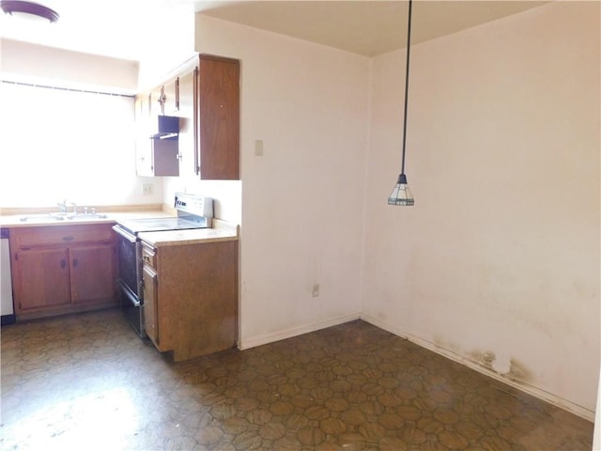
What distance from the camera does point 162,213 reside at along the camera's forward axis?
430 centimetres

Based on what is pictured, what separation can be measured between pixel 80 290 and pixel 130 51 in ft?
7.25

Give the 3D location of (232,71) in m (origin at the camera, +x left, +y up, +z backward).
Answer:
(0.47, 1.06, -2.76)

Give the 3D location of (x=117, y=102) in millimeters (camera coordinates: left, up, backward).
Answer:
(1903, 1277, -4168)

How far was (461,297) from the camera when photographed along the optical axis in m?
2.82

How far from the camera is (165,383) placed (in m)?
2.48

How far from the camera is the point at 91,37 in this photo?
3.22 m

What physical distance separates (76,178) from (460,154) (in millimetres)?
3584

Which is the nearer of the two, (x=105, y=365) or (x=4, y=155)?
(x=105, y=365)

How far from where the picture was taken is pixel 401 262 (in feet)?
10.6

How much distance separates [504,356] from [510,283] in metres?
0.48

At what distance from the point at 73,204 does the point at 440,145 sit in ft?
11.3

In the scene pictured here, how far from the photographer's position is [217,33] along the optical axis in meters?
2.65

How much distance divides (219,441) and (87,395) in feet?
3.02

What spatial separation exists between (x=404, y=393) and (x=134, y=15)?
299 cm

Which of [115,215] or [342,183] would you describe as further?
[115,215]

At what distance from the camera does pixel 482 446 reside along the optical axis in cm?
197

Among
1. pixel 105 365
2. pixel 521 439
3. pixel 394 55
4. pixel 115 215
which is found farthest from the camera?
pixel 115 215

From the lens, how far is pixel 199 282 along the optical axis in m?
2.80

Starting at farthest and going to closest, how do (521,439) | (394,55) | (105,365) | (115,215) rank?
(115,215) > (394,55) > (105,365) > (521,439)

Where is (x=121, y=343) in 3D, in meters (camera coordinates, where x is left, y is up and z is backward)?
(1.36, -0.90, -3.04)

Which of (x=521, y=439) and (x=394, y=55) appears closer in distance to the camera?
(x=521, y=439)

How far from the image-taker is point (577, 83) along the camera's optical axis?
7.12 ft
